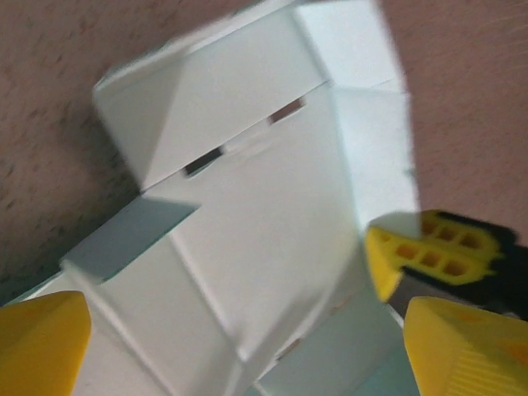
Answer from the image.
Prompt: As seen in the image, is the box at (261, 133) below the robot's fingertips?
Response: no

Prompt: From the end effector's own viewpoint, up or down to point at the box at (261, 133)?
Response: up

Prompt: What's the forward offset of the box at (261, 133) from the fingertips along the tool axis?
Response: about 9.1 centimetres

